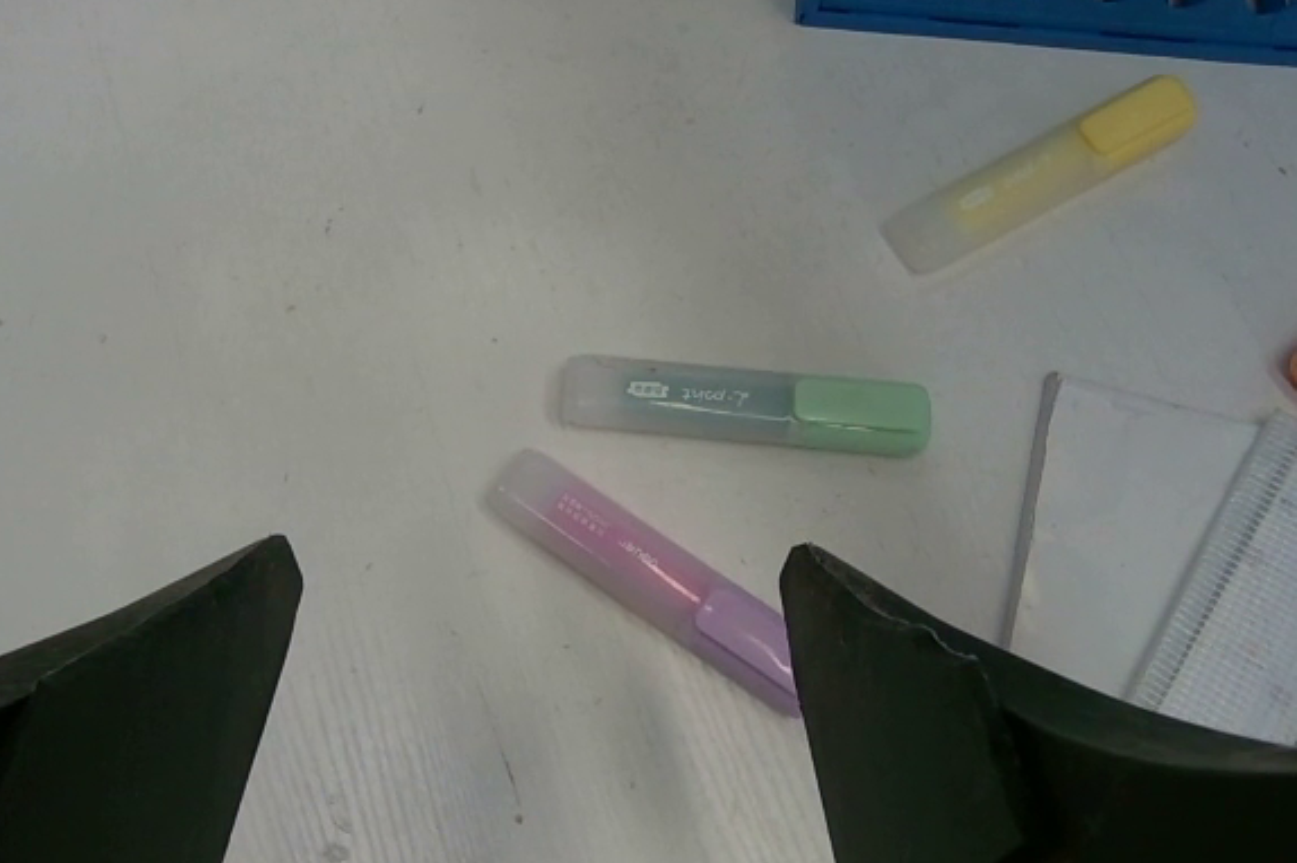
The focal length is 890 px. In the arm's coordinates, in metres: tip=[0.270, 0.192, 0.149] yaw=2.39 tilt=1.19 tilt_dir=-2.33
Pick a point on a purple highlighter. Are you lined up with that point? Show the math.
Purple highlighter: pixel (631, 561)
Spot straight below the gripper: (549, 645)
Error right in the picture ≈ 0.024 m
Error up in the picture ≈ 0.024 m
Picture right, in the arm's axes = (cos(yaw), sin(yaw)) = (cos(2.39), sin(2.39)) = (-0.731, 0.683)
Picture up, in the arm's axes = (-sin(yaw), cos(yaw)) = (-0.683, -0.731)
Move = error right × picture right + error up × picture up = 0.024 × (-0.731, 0.683) + 0.024 × (-0.683, -0.731) = (-0.034, -0.001) m
Target = tip + move = (0.270, 0.192) + (-0.034, -0.001) = (0.236, 0.191) m
Length of the move = √((-0.034)² + (-0.001)²) = 0.034 m
Lined up (within 0.02 m)? 0.034 ≥ 0.02, so no
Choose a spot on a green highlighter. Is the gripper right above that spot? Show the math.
Green highlighter: pixel (627, 396)
Spot straight below the gripper: (549, 645)
Error right in the picture ≈ 0.023 m
Error up in the picture ≈ 0.076 m
Picture right, in the arm's axes = (cos(yaw), sin(yaw)) = (cos(2.39), sin(2.39)) = (-0.731, 0.683)
Picture up, in the arm's axes = (-sin(yaw), cos(yaw)) = (-0.683, -0.731)
Move = error right × picture right + error up × picture up = 0.023 × (-0.731, 0.683) + 0.076 × (-0.683, -0.731) = (-0.069, -0.040) m
Target = tip + move = (0.270, 0.192) + (-0.069, -0.040) = (0.201, 0.152) m
Length of the move = √((-0.069)² + (-0.040)²) = 0.080 m
Lined up (within 0.02 m)? 0.080 ≥ 0.02, so no
